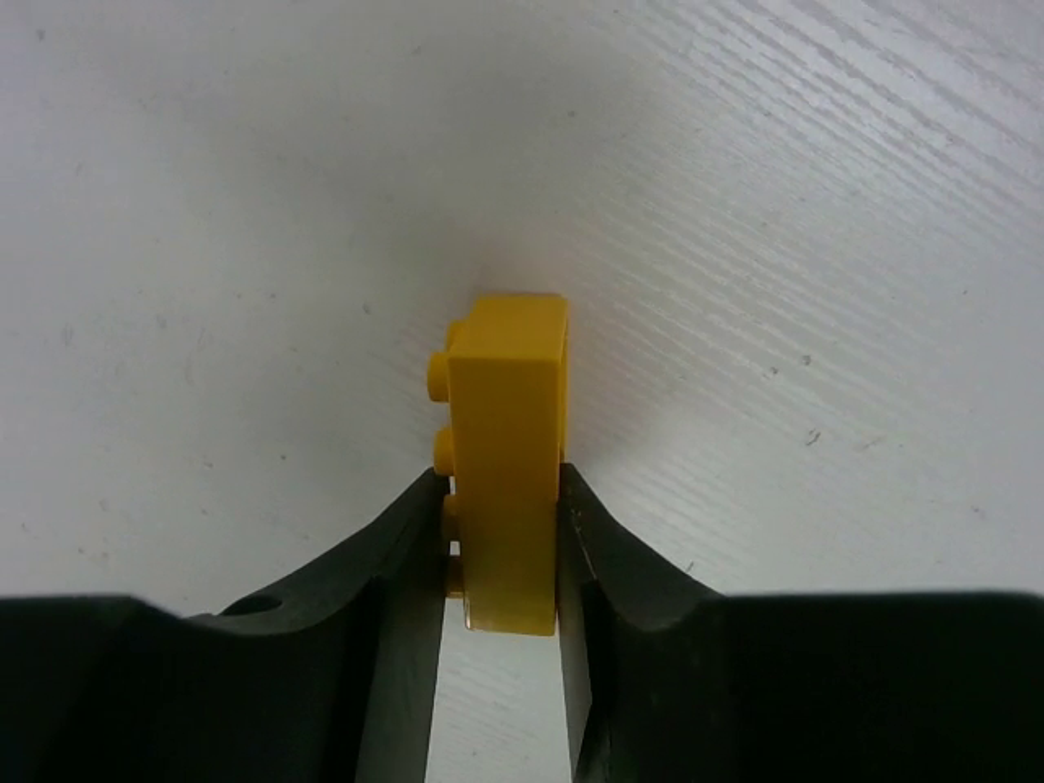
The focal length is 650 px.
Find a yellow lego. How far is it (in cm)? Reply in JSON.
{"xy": [501, 379], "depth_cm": 11.0}
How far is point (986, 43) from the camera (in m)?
0.11
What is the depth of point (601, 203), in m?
0.13
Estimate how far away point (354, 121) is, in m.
0.12
